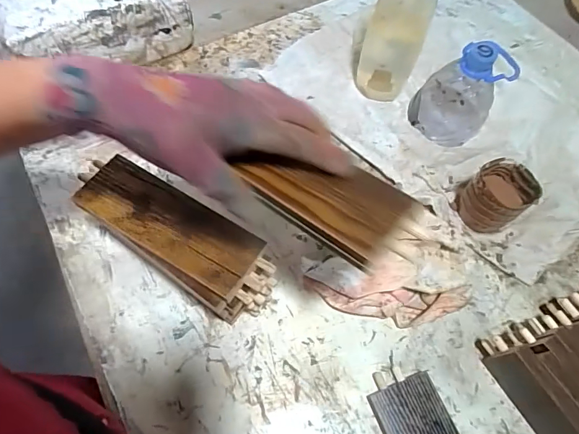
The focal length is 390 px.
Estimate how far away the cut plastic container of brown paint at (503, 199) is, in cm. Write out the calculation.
Opposite edges: (461, 219), (528, 169)
Physical span ≈ 9.9 cm
Span in pixels = √((528 − 461)² + (219 − 169)²) = 84 px
Depth = focal length × physical span / span in pixels = 390 × 9.9 / 84 = 46.0 cm
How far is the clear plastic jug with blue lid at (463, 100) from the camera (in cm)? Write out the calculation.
Opposite edges: (501, 47), (426, 137)
Physical span ≈ 15.1 cm
Span in pixels = √((501 − 426)² + (137 − 47)²) = 117 px
Depth = focal length × physical span / span in pixels = 390 × 15.1 / 117 = 50.3 cm
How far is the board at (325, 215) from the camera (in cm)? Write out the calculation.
Opposite edges: (230, 156), (380, 255)
Physical span ≈ 12.2 cm
Span in pixels = √((380 − 230)² + (255 − 156)²) = 180 px
Depth = focal length × physical span / span in pixels = 390 × 12.2 / 180 = 26.4 cm
